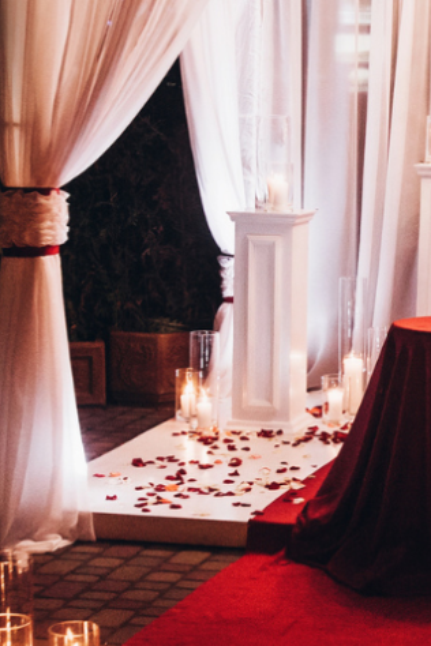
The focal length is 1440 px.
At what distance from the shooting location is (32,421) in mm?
5244

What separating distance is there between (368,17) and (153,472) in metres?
3.06

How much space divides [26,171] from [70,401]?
86 cm

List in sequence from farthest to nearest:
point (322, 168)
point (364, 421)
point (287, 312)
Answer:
point (322, 168) > point (287, 312) > point (364, 421)

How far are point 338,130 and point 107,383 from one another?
1968 mm

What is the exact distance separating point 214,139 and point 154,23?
1.83m

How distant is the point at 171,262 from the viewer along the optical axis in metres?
8.63

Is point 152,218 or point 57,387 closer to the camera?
point 57,387

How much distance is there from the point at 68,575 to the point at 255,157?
3.20 meters

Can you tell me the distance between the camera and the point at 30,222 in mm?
5265

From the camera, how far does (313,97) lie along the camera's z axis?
7.94 metres

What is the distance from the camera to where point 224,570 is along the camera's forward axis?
504cm

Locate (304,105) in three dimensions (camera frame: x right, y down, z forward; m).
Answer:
(0.49, -1.18, 7.99)

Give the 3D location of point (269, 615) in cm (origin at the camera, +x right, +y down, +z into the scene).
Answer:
(17, 92, 452)

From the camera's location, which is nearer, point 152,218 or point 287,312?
point 287,312

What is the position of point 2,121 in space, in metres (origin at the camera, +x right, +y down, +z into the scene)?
(-0.78, -0.73, 5.31)

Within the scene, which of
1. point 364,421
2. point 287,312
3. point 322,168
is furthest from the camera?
point 322,168

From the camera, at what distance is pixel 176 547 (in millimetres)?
5399

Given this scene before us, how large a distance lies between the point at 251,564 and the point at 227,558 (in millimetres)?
164

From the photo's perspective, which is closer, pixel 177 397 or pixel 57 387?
pixel 57 387

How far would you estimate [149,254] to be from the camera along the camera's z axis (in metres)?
8.56

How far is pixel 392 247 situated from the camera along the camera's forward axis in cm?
790

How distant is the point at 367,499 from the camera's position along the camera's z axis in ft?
16.4
